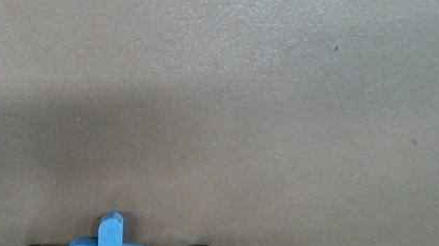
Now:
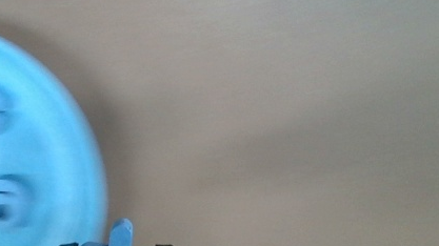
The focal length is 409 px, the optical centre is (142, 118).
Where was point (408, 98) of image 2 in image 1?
[131, 41]
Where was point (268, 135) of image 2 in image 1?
out of view
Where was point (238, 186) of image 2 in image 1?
out of view
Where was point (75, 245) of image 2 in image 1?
on the gripper
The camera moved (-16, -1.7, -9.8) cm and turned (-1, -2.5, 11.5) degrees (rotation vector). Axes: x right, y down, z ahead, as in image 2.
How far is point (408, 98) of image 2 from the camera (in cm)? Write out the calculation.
Match in image 1: (131, 41)
Lens distortion: small
Without the rotation = (131, 41) rotated by (1, 2.5, -11.5) degrees = (133, 36)
Shift in x = 133 − 408 = -275 px
Pixels from centre = 133 − 142 = -9 px
Depth = (focal length × move right − pixels from centre × move ahead) / shift = (409 × (-16) − (-9) × (-9.8)) / (-275) = (-6544 − 88.2) / (-275) = -6632.2 / (-275) = 24.1 cm
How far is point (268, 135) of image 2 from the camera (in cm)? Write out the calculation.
Match in image 1: out of view, so can't triangulate
Depth ≈ 24.4 cm
